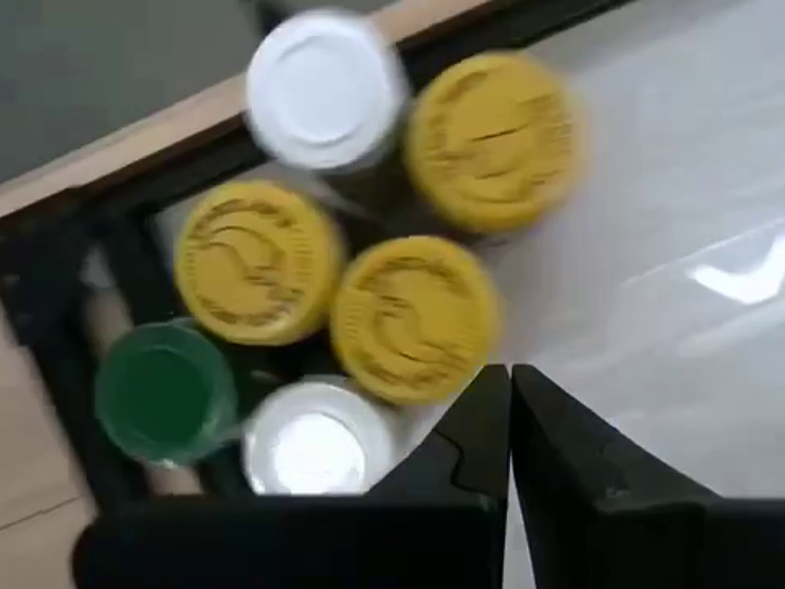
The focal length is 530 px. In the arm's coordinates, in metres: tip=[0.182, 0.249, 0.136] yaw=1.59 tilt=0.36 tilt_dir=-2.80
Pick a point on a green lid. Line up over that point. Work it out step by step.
Green lid: at (164, 401)
Where the gripper would land: (522, 335)
Error right in the image: about -0.108 m
Error up in the image: about -0.013 m
Image right, in the arm's axes = (cos(yaw), sin(yaw)) = (cos(1.59), sin(1.59)) = (-0.019, 1.000)
Image up, in the arm's axes = (-sin(yaw), cos(yaw)) = (-1.000, -0.019)
Move = error right * image right + error up * image up = -0.108 * (-0.019, 1.000) + (-0.013) * (-1.000, -0.019) = (0.015, -0.108) m
Goal = tip + move = (0.182, 0.249) + (0.015, -0.108) = (0.197, 0.141) m
Distance to move = sqrt(0.015^2 + (-0.108)^2) = 0.109 m
Already lined up (within 0.02 m)? 0.109 >= 0.02, so no
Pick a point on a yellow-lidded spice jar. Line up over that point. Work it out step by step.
Yellow-lidded spice jar: at (491, 138)
Where the gripper would land: (522, 335)
Error right in the image: about -0.008 m
Error up in the image: about 0.064 m
Image right, in the arm's axes = (cos(yaw), sin(yaw)) = (cos(1.59), sin(1.59)) = (-0.019, 1.000)
Image up, in the arm's axes = (-sin(yaw), cos(yaw)) = (-1.000, -0.019)
Move = error right * image right + error up * image up = -0.008 * (-0.019, 1.000) + 0.064 * (-1.000, -0.019) = (-0.064, -0.009) m
Goal = tip + move = (0.182, 0.249) + (-0.064, -0.009) = (0.118, 0.240) m
Distance to move = sqrt((-0.064)^2 + (-0.009)^2) = 0.065 m
Already lined up (within 0.02 m)? 0.065 >= 0.02, so no
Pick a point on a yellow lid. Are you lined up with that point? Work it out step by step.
Yellow lid: at (259, 252)
Where the gripper would land: (522, 335)
Error right in the image: about -0.073 m
Error up in the image: about 0.032 m
Image right, in the arm's axes = (cos(yaw), sin(yaw)) = (cos(1.59), sin(1.59)) = (-0.019, 1.000)
Image up, in the arm's axes = (-sin(yaw), cos(yaw)) = (-1.000, -0.019)
Move = error right * image right + error up * image up = -0.073 * (-0.019, 1.000) + 0.032 * (-1.000, -0.019) = (-0.031, -0.074) m
Goal = tip + move = (0.182, 0.249) + (-0.031, -0.074) = (0.151, 0.175) m
Distance to move = sqrt((-0.031)^2 + (-0.074)^2) = 0.080 m
Lined up (within 0.02 m)? 0.080 >= 0.02, so no
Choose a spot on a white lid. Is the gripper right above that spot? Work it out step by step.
White lid: at (324, 72)
Where the gripper would land: (522, 335)
Error right in the image: about -0.053 m
Error up in the image: about 0.083 m
Image right, in the arm's axes = (cos(yaw), sin(yaw)) = (cos(1.59), sin(1.59)) = (-0.019, 1.000)
Image up, in the arm's axes = (-sin(yaw), cos(yaw)) = (-1.000, -0.019)
Move = error right * image right + error up * image up = -0.053 * (-0.019, 1.000) + 0.083 * (-1.000, -0.019) = (-0.082, -0.055) m
Goal = tip + move = (0.182, 0.249) + (-0.082, -0.055) = (0.100, 0.194) m
Distance to move = sqrt((-0.082)^2 + (-0.055)^2) = 0.099 m
Lined up (within 0.02 m)? 0.099 >= 0.02, so no
